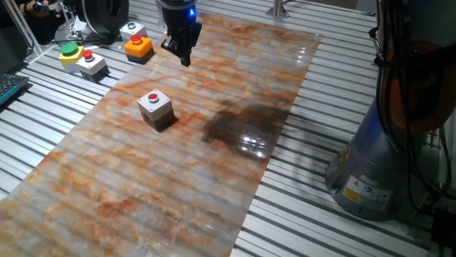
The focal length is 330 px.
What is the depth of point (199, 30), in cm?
80.5
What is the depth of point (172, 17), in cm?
70.4
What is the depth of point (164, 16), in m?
0.72
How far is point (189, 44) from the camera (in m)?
0.80
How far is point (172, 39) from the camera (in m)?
0.75
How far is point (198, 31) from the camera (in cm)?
80.4
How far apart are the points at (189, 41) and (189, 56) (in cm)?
4.3
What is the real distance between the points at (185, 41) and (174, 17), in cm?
7.6
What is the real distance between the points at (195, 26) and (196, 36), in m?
0.02
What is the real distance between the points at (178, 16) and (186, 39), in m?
0.08
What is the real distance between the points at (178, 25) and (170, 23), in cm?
1.8
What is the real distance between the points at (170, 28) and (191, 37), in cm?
6.7
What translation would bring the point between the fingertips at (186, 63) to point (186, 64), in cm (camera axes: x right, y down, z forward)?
0.2, 0.5, -1.4
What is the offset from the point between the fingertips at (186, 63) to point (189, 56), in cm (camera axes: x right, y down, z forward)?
1.0, -1.4, -2.0
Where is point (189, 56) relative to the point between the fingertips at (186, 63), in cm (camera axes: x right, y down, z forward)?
1.0, -1.5, -2.2
